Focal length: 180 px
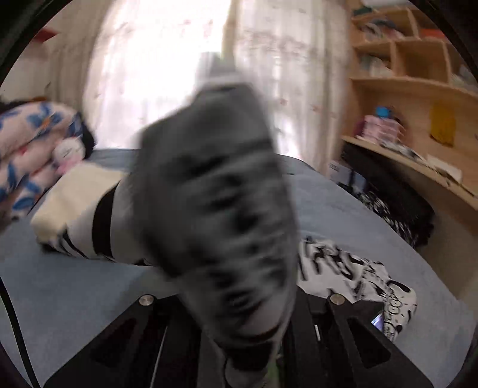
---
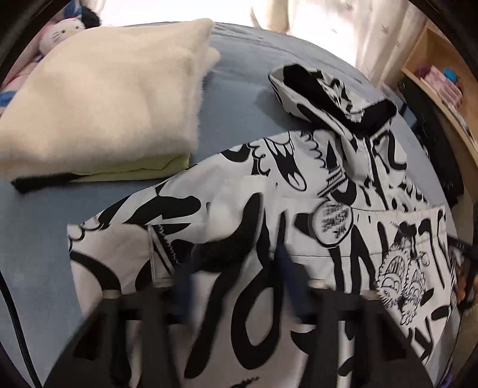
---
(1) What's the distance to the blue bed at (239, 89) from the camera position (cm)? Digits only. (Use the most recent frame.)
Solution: 22.3
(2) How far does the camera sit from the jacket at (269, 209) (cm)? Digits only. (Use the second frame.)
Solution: 12.9
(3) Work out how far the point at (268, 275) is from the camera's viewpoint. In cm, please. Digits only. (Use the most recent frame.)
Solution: 10.8
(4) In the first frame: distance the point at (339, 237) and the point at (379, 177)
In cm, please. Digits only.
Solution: 70.9
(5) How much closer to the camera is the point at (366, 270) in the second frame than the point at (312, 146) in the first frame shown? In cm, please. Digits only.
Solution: 103.7
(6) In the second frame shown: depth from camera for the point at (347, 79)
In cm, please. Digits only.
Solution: 42.7
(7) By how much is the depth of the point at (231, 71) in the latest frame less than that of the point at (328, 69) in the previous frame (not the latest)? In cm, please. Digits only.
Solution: 69.9
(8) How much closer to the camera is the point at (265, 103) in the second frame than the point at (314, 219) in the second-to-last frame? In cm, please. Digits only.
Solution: 26.2
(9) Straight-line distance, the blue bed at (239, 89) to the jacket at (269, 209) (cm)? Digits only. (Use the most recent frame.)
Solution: 18.9
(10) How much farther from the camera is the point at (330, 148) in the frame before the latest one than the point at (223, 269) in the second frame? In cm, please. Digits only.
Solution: 112.6
